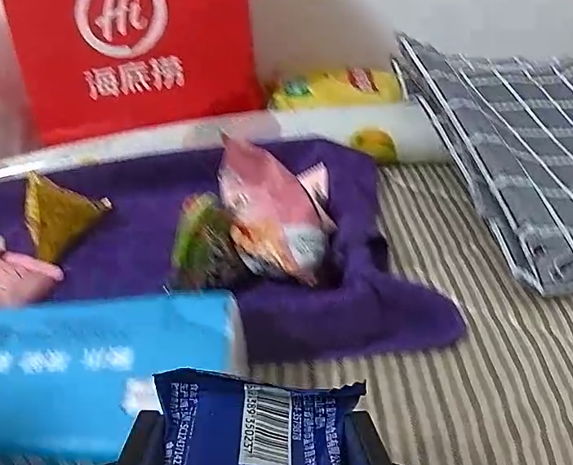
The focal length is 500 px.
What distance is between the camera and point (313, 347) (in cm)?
25.1

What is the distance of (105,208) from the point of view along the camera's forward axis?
0.390m

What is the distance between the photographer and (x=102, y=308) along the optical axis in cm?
21.1

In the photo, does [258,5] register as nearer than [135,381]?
No

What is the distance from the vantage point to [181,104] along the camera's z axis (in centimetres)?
45.4

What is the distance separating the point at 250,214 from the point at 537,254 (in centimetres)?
17.3

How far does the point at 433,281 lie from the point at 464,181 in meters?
0.145

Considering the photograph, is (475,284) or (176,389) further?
(475,284)

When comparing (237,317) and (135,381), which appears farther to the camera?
(237,317)

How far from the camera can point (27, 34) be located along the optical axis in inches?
16.00

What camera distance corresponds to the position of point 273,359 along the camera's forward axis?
0.831 feet

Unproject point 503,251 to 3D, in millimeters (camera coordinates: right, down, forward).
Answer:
(146, 10, 317)

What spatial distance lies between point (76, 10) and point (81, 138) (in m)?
0.130

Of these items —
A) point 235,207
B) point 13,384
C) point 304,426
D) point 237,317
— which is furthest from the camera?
point 235,207

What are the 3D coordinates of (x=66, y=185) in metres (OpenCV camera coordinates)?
(-0.190, -0.045, 0.409)

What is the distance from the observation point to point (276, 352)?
25.1cm

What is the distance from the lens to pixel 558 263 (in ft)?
0.892

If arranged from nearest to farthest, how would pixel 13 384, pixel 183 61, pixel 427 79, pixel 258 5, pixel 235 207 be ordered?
1. pixel 13 384
2. pixel 235 207
3. pixel 427 79
4. pixel 183 61
5. pixel 258 5

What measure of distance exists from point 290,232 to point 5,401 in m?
0.160

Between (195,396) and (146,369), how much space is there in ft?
0.270

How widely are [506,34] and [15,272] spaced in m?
0.581

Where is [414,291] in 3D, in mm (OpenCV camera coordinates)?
(67, 30, 257)

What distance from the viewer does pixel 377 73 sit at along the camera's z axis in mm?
528
